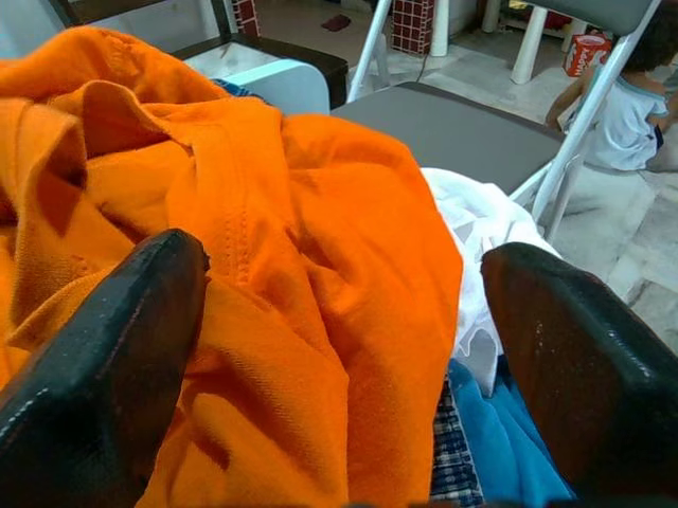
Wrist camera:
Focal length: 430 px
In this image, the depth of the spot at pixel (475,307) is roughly 19 cm.
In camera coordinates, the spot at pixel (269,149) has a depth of 14 cm.
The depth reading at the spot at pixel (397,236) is 14 cm.
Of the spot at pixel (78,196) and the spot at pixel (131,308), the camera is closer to the spot at pixel (131,308).
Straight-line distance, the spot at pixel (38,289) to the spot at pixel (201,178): 5 cm.
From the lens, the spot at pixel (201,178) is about 13 cm away.
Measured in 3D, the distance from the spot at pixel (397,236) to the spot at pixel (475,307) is 8 cm.
